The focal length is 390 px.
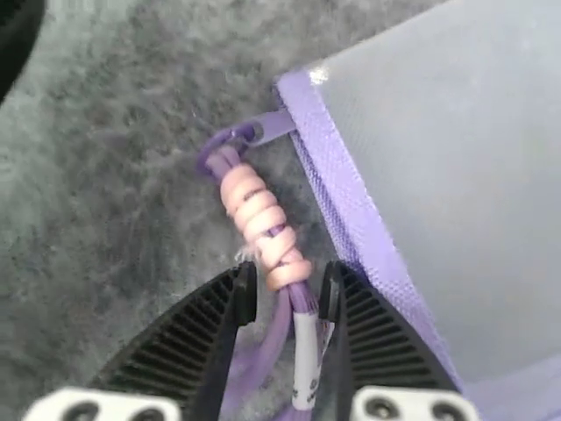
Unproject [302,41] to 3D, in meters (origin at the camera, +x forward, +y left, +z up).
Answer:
(0.141, -0.005, 0.060)

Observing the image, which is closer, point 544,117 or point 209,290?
point 209,290

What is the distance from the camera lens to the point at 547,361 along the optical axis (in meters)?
0.136

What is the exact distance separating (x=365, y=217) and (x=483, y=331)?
0.199 ft

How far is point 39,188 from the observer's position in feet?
0.467

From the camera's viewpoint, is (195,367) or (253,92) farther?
(253,92)

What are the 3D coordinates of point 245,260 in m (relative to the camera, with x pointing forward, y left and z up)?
(0.124, 0.014, -0.016)

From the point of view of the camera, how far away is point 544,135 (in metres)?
0.139

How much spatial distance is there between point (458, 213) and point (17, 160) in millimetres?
158

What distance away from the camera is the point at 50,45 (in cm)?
14.4

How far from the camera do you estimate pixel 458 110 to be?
0.456 feet

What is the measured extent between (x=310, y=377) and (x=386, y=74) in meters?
0.104

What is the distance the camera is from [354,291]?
115 mm

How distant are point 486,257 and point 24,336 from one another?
0.165 metres

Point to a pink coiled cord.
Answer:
(264, 224)

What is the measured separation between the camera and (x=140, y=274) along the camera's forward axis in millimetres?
140

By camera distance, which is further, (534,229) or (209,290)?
(534,229)

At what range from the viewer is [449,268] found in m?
0.138
